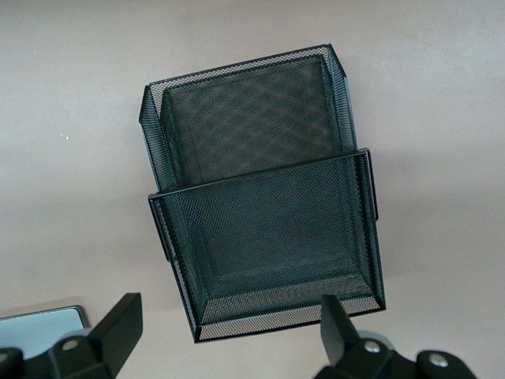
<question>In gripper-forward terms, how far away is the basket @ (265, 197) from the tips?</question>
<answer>roughly 13.1 inches</answer>
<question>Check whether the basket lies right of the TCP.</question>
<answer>yes</answer>
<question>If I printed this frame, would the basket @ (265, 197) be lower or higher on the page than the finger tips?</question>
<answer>higher</answer>
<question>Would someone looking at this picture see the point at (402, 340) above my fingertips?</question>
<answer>no</answer>
